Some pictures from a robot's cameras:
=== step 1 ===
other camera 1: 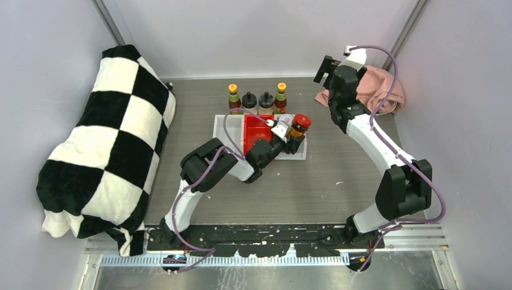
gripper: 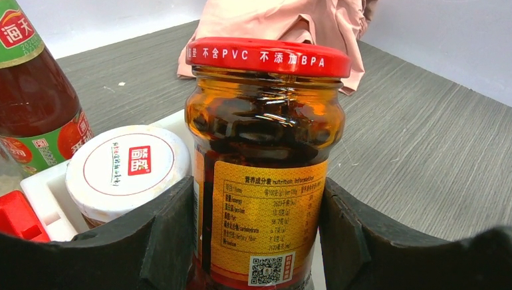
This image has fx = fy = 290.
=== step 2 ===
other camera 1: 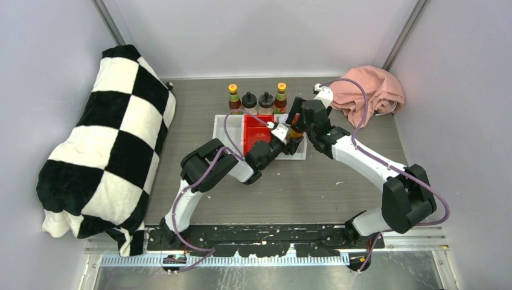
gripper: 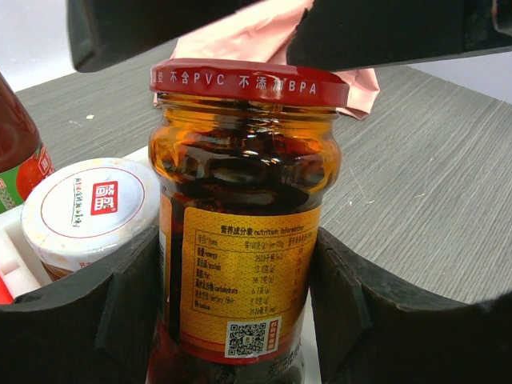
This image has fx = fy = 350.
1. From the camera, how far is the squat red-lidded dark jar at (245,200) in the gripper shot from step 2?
around 9.5 cm
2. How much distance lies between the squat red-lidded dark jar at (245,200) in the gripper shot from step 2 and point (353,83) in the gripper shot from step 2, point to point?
around 36.6 cm
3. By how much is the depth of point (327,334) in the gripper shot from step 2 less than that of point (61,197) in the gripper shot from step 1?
4.7 cm
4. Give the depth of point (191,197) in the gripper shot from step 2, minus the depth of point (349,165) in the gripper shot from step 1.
-20.1 cm
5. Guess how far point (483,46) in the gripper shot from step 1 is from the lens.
around 42.5 cm
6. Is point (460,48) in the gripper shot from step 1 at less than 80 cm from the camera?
yes
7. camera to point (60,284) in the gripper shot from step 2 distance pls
around 8.1 cm
